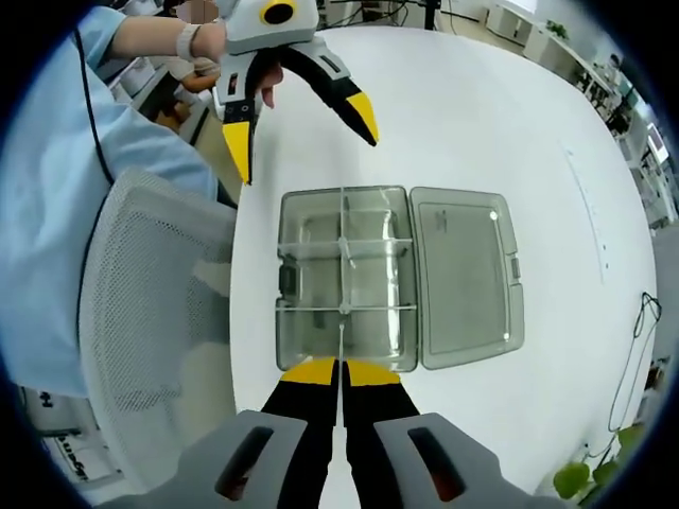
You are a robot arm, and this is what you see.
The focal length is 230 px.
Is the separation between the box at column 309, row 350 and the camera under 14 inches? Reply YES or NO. YES
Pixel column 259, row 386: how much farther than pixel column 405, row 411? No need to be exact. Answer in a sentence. The range offset of pixel column 259, row 386 beyond pixel column 405, row 411 is 6 inches.
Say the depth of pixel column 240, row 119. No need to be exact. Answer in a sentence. The camera depth at pixel column 240, row 119 is 5 inches.
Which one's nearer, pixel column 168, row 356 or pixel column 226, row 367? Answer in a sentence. Comparing how far pixel column 168, row 356 and pixel column 226, row 367 are from the camera, the nearer is pixel column 168, row 356.
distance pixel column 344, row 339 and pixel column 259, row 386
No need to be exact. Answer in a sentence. Taking depth into account, pixel column 344, row 339 and pixel column 259, row 386 are 4 inches apart.
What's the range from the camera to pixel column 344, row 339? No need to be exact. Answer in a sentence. The z-distance from the camera to pixel column 344, row 339 is 8 inches.
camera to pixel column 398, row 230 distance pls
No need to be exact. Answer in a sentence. In this image, the depth of pixel column 398, row 230 is roughly 9 inches.
